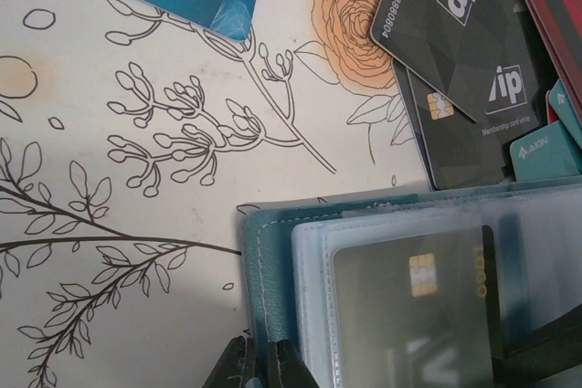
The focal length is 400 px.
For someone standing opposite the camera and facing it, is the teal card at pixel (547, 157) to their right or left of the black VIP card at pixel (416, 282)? left
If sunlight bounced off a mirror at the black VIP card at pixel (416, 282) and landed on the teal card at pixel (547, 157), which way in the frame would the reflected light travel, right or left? right
